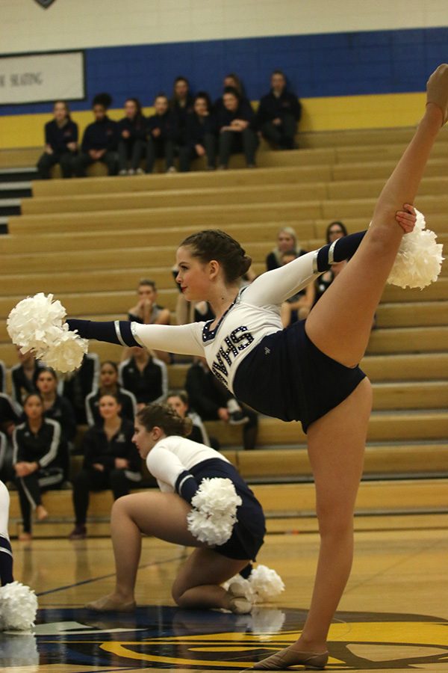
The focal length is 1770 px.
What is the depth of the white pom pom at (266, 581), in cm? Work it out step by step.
Endpoints: (259, 564), (270, 600)
Real size: about 18.7 cm
Size in the image = sqrt((270 - 259)^2 + (600 - 564)^2) = 38 px
Depth = focal length * real size / size in the image = 1770 * 18.7 / 38 = 871.0 cm
